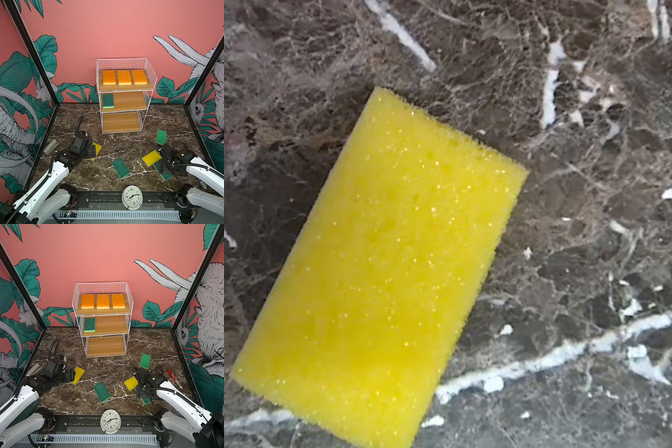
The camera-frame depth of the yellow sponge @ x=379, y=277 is twenty centimetres.
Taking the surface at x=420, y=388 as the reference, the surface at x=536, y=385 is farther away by three centimetres.
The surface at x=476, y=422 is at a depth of twenty-two centimetres.
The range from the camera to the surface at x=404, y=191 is twenty-one centimetres.
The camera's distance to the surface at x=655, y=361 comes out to twenty-four centimetres.
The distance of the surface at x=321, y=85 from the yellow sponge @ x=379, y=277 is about eight centimetres.
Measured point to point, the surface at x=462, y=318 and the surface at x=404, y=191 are five centimetres apart.
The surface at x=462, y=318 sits twenty-one centimetres from the camera.
